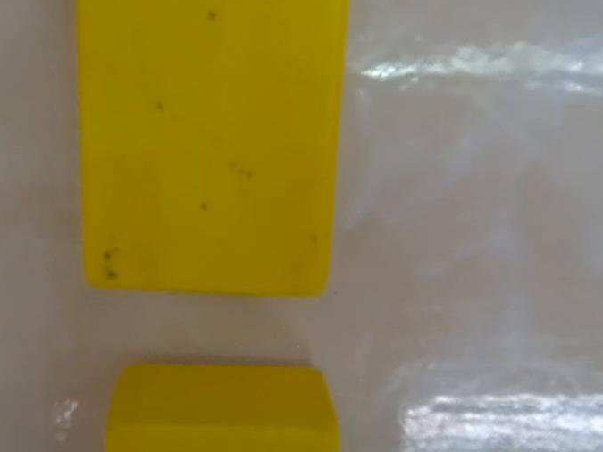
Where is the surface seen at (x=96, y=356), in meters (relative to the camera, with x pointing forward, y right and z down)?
(0.089, -0.032, 0.019)

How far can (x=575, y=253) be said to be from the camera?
0.095 m

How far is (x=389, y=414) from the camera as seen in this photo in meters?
0.098

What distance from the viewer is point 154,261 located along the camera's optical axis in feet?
0.237

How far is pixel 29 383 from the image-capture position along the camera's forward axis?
0.090 m

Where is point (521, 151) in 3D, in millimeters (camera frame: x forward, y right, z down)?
(90, 30, -10)

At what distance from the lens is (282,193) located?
71 millimetres

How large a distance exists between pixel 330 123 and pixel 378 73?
0.019 metres

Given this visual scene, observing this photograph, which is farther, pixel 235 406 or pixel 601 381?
pixel 601 381

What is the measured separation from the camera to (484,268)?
0.310 feet

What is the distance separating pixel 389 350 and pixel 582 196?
0.035 m

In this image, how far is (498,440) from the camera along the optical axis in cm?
10.0

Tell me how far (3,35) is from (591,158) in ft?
0.275

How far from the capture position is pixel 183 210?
7.1 centimetres

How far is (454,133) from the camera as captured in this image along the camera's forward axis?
8.8 cm

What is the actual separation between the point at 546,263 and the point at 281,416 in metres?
0.045

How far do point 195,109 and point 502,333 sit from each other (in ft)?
0.193

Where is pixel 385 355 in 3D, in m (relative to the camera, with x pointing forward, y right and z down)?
(0.097, 0.012, 0.019)

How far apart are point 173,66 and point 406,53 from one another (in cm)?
3.4
